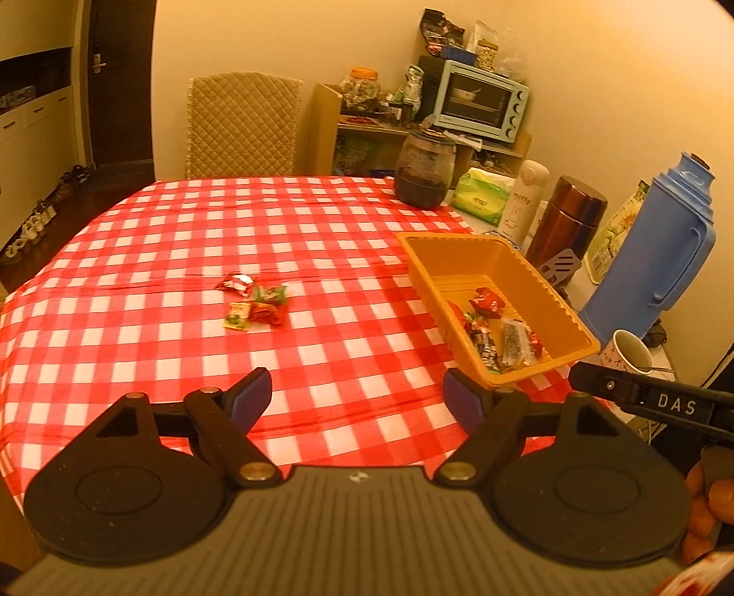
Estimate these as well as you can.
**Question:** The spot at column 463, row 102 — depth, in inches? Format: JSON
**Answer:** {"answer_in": 49.0}

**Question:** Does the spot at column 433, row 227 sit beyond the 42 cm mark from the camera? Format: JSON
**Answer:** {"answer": true}

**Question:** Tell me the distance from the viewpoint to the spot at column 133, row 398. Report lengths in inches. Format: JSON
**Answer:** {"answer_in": 3.3}

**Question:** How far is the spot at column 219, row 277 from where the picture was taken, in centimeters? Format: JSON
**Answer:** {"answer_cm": 45.5}

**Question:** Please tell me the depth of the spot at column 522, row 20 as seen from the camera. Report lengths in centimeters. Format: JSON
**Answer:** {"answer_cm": 112.5}

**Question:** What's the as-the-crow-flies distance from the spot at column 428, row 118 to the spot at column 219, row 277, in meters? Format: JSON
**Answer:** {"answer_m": 1.186}

